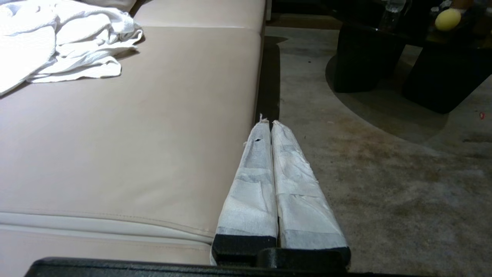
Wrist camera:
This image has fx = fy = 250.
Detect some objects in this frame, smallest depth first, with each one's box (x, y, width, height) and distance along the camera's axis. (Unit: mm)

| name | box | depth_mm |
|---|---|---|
| beige leather sofa | [0, 0, 265, 277] | 408 |
| white cloth | [0, 0, 143, 95] | 631 |
| yellow ball | [435, 8, 26, 23] | 820 |
| black coffee table | [326, 0, 166, 113] | 1072 |

